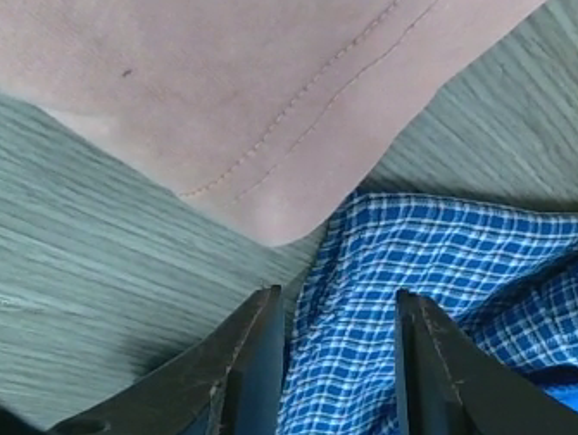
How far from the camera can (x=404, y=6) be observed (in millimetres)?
122

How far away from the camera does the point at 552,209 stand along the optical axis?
7.76 inches

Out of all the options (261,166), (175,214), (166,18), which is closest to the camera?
(166,18)

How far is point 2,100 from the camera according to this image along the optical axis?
127mm

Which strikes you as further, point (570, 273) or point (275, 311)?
point (570, 273)

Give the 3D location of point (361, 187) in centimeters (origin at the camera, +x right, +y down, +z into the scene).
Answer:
(1.8, -0.8, 16.9)

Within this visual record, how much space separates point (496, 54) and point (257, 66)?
0.056 m

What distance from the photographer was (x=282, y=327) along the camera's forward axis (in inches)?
5.12

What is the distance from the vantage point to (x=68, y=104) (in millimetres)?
122

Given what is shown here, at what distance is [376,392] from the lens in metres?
0.215

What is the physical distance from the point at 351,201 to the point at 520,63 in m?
0.051

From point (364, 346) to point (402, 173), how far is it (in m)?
0.054

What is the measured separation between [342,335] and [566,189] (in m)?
0.078

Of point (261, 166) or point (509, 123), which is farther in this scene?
point (509, 123)

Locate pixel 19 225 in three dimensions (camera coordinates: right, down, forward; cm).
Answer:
(-5.7, 0.2, 14.9)

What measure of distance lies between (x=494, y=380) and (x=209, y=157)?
0.071 m

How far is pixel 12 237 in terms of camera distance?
0.151 m

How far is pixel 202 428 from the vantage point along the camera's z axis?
74 millimetres

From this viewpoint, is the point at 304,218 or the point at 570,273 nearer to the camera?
the point at 304,218

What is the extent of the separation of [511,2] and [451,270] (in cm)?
8.1

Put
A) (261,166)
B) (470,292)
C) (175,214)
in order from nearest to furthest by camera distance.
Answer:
(261,166), (175,214), (470,292)

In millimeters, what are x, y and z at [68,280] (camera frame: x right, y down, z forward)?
(-52, 15, 166)

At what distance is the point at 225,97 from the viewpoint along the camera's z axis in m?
0.129
